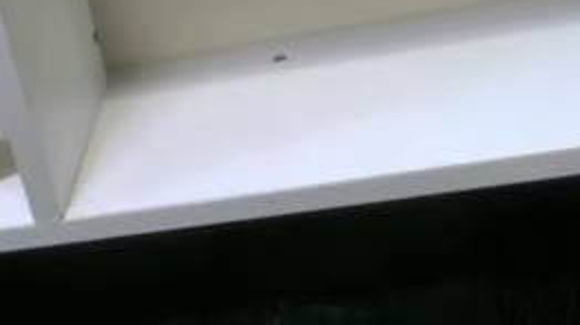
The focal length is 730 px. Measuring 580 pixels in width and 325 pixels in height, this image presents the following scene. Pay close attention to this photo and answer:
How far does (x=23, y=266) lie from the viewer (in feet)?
1.399

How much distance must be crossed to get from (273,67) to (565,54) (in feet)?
0.498

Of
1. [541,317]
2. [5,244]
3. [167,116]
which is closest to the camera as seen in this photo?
[5,244]

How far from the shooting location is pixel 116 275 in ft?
1.353

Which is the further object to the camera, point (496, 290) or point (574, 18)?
point (574, 18)

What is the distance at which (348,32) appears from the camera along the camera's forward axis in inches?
18.87

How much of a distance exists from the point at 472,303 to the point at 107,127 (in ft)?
0.677

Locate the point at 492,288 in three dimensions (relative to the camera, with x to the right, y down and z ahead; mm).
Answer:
(95, 62, 377)

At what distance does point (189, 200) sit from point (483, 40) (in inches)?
8.36

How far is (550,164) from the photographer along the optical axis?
0.317m

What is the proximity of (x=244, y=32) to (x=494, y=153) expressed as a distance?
0.214 m

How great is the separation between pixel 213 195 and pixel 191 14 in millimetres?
195

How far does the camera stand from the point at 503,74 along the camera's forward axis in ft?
1.288

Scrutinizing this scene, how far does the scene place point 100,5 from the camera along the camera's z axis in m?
0.454

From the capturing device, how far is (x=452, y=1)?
492 millimetres

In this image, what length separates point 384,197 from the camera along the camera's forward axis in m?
0.314

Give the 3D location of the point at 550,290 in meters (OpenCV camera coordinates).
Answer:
(0.119, 0.061, 0.372)

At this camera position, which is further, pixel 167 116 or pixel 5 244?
pixel 167 116

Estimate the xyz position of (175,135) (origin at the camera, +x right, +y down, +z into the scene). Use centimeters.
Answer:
(-5.9, -1.4, 37.0)

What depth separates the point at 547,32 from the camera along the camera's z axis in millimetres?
435

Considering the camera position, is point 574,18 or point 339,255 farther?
point 574,18

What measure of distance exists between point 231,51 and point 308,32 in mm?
53

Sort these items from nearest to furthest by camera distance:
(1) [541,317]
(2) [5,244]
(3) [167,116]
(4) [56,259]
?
(2) [5,244] → (1) [541,317] → (3) [167,116] → (4) [56,259]
